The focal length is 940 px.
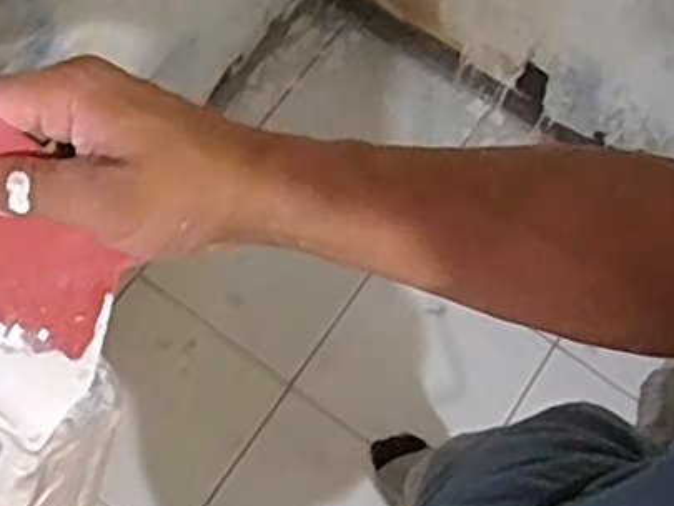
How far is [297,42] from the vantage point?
1.574 meters

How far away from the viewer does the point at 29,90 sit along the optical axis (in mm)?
352

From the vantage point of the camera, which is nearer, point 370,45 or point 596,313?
point 596,313

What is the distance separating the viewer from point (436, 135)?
1.601 meters

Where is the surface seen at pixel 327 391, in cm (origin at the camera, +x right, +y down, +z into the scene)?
(-1.6, 21.4, 147.3)

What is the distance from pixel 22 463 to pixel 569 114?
1.312 m

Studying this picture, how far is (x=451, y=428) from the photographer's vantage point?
1.448 metres

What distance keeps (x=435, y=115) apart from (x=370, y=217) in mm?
1234

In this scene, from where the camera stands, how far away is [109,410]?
0.396m

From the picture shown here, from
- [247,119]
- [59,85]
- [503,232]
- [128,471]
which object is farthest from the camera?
[247,119]

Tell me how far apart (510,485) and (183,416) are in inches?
37.35

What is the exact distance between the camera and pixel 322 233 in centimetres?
39.0

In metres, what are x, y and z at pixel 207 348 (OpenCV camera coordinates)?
(-0.201, 0.148, 1.456)

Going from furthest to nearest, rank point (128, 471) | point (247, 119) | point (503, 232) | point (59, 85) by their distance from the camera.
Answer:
point (247, 119) > point (128, 471) > point (503, 232) > point (59, 85)

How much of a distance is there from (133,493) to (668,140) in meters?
0.960

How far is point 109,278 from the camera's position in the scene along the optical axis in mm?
385

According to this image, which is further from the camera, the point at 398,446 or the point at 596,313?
the point at 398,446

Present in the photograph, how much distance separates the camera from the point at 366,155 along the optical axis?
1.271 ft

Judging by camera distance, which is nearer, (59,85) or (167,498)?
(59,85)

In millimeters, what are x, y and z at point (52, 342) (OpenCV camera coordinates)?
(-119, 37, 390)

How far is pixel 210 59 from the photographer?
1.422m

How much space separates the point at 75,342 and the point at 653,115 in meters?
1.208

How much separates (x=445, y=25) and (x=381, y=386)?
1.963 ft
